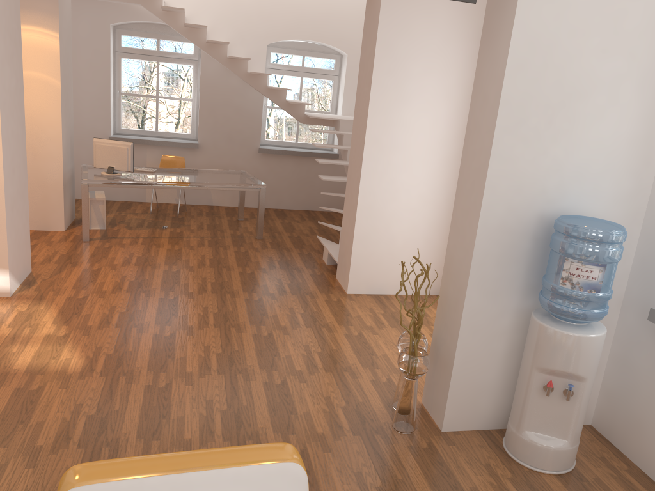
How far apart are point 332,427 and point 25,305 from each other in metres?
2.99

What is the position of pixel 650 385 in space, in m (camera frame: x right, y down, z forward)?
(1.96, 0.85, 3.44)

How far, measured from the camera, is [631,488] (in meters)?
3.31

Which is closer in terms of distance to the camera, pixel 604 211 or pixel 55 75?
pixel 604 211

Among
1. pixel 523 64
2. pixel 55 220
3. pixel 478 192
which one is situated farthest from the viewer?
pixel 55 220

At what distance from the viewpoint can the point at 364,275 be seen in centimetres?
594

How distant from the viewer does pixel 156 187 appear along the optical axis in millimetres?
6961

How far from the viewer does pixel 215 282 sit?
590cm

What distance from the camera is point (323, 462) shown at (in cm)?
325

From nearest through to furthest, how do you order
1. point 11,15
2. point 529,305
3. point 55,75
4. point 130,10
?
point 529,305 < point 11,15 < point 55,75 < point 130,10

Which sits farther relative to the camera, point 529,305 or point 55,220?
point 55,220

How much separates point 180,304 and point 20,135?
83.0 inches

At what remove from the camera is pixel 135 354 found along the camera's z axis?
4.25m

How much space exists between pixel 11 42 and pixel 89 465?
414cm

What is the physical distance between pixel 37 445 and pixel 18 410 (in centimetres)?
42

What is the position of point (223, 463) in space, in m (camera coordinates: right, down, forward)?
(-0.39, 0.82, 2.15)

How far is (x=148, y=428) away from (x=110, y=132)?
6.44 m

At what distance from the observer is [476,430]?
372 centimetres

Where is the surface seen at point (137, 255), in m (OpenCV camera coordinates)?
(-2.18, 0.11, 6.48)

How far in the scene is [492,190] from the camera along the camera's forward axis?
10.7 ft

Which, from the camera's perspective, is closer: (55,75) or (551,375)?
(551,375)

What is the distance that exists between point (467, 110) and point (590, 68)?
2523mm

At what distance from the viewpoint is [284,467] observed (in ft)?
7.20
